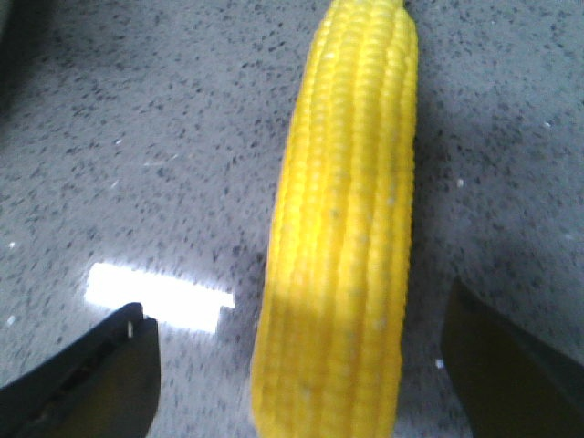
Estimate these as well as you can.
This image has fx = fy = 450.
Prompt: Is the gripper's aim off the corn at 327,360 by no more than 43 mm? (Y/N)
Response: Y

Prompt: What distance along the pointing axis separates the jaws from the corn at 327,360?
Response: 15 mm

